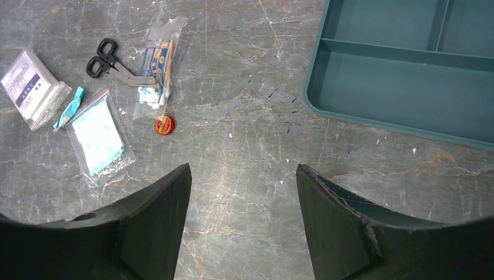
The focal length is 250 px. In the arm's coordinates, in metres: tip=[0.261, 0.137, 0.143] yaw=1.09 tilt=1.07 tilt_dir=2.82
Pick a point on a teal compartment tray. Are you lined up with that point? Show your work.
Teal compartment tray: at (400, 73)
Going straight down, the gripper lands at: (278, 174)
Error right in the image ≈ 0.128 m
Error up in the image ≈ 0.101 m
Image right, in the arm's axes = (cos(yaw), sin(yaw)) = (cos(1.09), sin(1.09)) = (0.462, 0.887)
Image up, in the arm's axes = (-sin(yaw), cos(yaw)) = (-0.887, 0.462)
Move = error right × image right + error up × image up = 0.128 × (0.462, 0.887) + 0.101 × (-0.887, 0.462) = (-0.030, 0.160) m
New position = tip + move = (0.261, 0.137) + (-0.030, 0.160) = (0.231, 0.297) m
Distance to move = √((-0.030)² + 0.160²) = 0.163 m
Lined up (within 0.02 m)? 0.163 ≥ 0.02, so no
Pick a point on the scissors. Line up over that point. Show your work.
Scissors: at (110, 66)
Going straight down, the gripper lands at: (278, 174)
Error right in the image ≈ -0.233 m
Error up in the image ≈ 0.153 m
Image right, in the arm's axes = (cos(yaw), sin(yaw)) = (cos(1.09), sin(1.09)) = (0.462, 0.887)
Image up, in the arm's axes = (-sin(yaw), cos(yaw)) = (-0.887, 0.462)
Move = error right × image right + error up × image up = -0.233 × (0.462, 0.887) + 0.153 × (-0.887, 0.462) = (-0.243, -0.136) m
New position = tip + move = (0.261, 0.137) + (-0.243, -0.136) = (0.018, 0.001) m
Distance to move = √((-0.243)² + (-0.136)²) = 0.278 m
Lined up before moving (within 0.02 m)? 0.278 ≥ 0.02, so no
